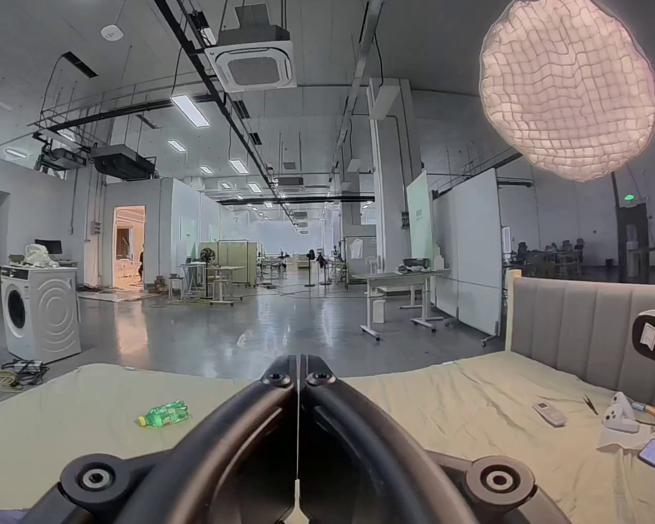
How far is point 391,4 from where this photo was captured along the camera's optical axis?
144.09 inches

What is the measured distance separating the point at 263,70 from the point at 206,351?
3396 mm

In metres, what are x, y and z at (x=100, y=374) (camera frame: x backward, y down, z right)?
(-0.942, 0.518, -0.943)

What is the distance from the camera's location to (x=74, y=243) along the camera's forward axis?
568.1 cm

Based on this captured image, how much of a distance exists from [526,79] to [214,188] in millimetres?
7803

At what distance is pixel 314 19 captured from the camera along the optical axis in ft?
13.455

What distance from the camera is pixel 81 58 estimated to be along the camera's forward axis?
11.855 feet

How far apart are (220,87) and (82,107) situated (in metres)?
4.801

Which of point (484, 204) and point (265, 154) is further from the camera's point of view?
point (265, 154)

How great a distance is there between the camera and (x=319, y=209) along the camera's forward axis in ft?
24.808

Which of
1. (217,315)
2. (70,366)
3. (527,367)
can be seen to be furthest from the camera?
(217,315)

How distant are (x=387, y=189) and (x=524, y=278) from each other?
5.515m

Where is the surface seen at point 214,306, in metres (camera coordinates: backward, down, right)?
(-5.289, 0.895, -2.125)

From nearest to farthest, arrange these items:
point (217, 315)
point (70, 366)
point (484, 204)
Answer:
1. point (70, 366)
2. point (484, 204)
3. point (217, 315)

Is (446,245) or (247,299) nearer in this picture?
(446,245)

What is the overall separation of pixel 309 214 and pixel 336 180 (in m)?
1.284

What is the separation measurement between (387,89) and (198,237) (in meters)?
5.812

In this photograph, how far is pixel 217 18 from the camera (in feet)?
12.281

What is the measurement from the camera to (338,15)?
4003 millimetres

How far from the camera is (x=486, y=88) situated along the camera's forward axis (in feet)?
3.511

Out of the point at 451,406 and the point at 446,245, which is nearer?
the point at 451,406

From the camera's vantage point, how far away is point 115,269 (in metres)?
6.331

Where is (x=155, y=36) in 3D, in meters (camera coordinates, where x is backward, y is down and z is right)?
(-3.704, -4.216, -3.177)
